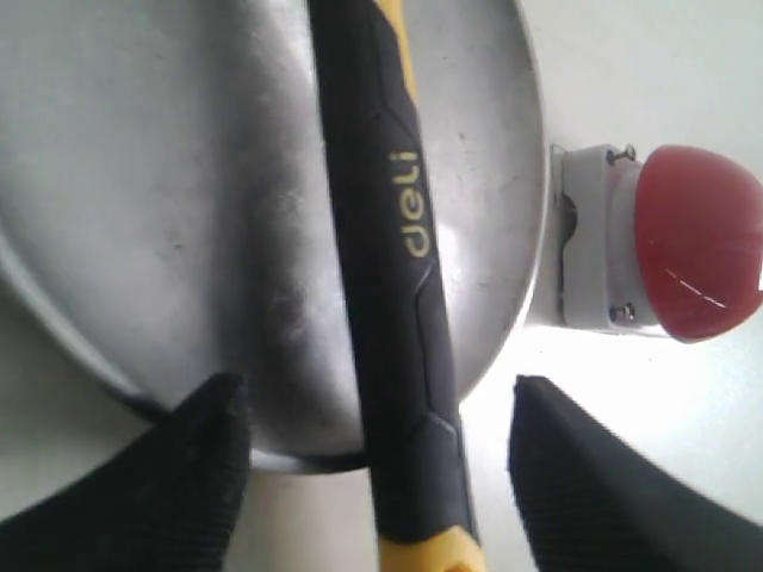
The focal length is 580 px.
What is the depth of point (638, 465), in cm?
8.3
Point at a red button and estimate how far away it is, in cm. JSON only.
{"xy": [698, 201], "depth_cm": 24.8}
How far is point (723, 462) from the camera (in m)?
0.45
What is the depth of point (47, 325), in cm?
11.2
